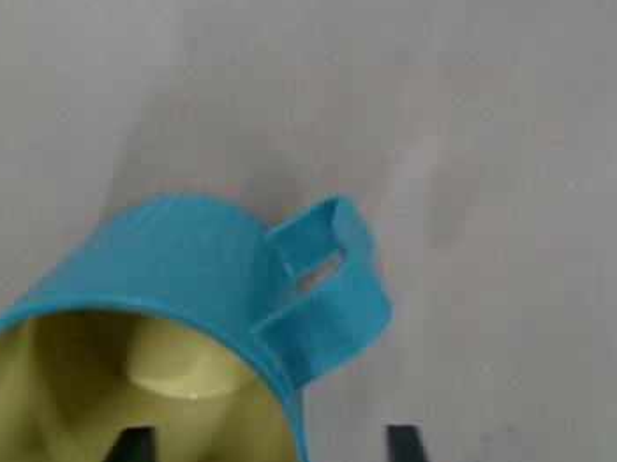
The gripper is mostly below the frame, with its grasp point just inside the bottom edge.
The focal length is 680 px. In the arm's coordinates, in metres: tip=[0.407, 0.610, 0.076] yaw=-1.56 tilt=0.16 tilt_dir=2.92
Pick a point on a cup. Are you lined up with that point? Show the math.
Cup: pixel (37, 409)
Where the gripper would land: (269, 457)
Gap right in the picture ≈ -0.064 m
Gap up in the picture ≈ 0.001 m
Picture right, in the arm's axes = (cos(yaw), sin(yaw)) = (cos(-1.56), sin(-1.56)) = (0.011, -1.000)
Picture up, in the arm's axes = (-sin(yaw), cos(yaw)) = (1.000, 0.011)
Move = gap right · picture right + gap up · picture up = -0.064 · (0.011, -1.000) + 0.001 · (1.000, 0.011) = (0.000, 0.064) m
New position = tip + move = (0.407, 0.610) + (0.000, 0.064) = (0.407, 0.674) m
Length of the move = √(0.000² + 0.064²) = 0.064 m
Lined up (within 0.02 m)? 0.064 ≥ 0.02, so no
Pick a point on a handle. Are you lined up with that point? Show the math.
Handle: pixel (335, 320)
Where the gripper would land: (269, 457)
Gap right in the picture ≈ 0.016 m
Gap up in the picture ≈ 0.036 m
Picture right, in the arm's axes = (cos(yaw), sin(yaw)) = (cos(-1.56), sin(-1.56)) = (0.011, -1.000)
Picture up, in the arm's axes = (-sin(yaw), cos(yaw)) = (1.000, 0.011)
Move = gap right · picture right + gap up · picture up = 0.016 · (0.011, -1.000) + 0.036 · (1.000, 0.011) = (0.036, -0.016) m
New position = tip + move = (0.407, 0.610) + (0.036, -0.016) = (0.443, 0.594) m
Length of the move = √(0.036² + (-0.016)²) = 0.039 m
Lined up (within 0.02 m)? 0.039 ≥ 0.02, so no
